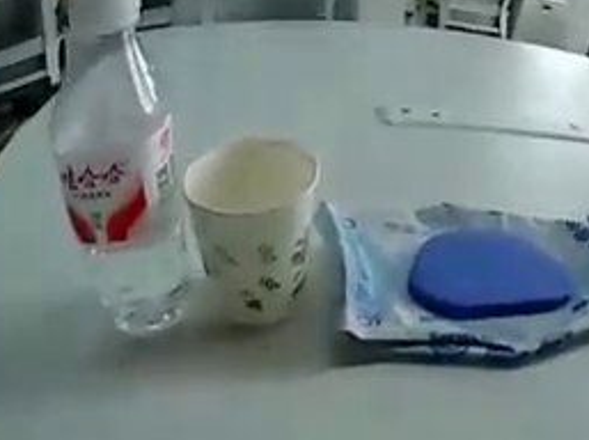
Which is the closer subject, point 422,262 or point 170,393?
point 170,393

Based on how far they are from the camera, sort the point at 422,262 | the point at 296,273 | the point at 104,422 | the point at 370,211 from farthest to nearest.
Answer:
the point at 370,211 > the point at 422,262 > the point at 296,273 > the point at 104,422

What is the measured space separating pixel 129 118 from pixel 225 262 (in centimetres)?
8.2

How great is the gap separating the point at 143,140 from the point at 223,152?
0.061 meters

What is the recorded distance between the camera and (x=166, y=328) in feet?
0.858

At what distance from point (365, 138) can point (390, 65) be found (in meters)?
0.289

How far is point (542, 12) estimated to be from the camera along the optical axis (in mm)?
2906

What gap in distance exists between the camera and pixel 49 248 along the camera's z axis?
33.4 cm

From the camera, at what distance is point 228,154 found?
0.261 metres

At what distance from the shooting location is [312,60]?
0.710 metres

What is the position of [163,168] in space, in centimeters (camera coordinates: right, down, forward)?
(-6.2, -2.6, 22.1)

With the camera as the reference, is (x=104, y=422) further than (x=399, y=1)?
No

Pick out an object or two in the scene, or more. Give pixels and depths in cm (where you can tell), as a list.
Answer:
- paper cup (255, 230): 21.4 cm
- blue disc (487, 278): 27.3 cm
- water bottle (120, 175)
- long white strip (491, 127): 51.3 cm

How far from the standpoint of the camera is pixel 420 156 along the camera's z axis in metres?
0.435

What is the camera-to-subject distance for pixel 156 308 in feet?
0.827

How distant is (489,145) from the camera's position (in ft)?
1.543

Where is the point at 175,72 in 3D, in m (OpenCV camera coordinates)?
(-0.185, -0.219, 0.679)

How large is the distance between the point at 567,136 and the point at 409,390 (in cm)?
44.4
